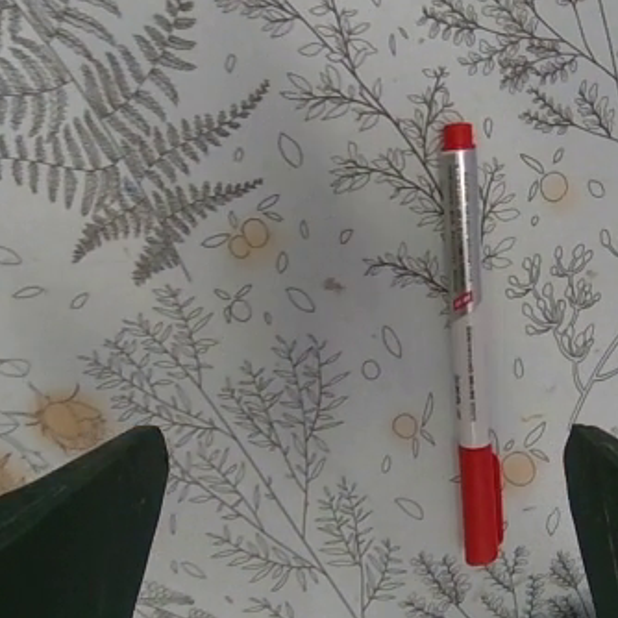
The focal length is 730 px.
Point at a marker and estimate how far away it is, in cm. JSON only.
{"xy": [457, 160], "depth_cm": 21.2}
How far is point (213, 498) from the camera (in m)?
0.239
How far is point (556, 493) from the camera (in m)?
0.250
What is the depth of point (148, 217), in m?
0.217
